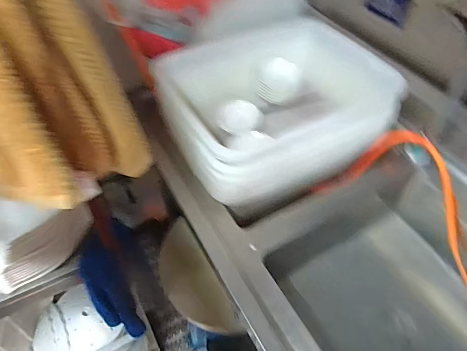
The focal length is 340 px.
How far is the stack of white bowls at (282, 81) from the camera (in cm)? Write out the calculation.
Opposite edges: (279, 57), (279, 105)
True span ≈ 13.9 cm
Apparent span = 105 - 57 = 48 px
Depth = focal length × true span / apparent span = 340 × 13.9 / 48 = 98.5 cm
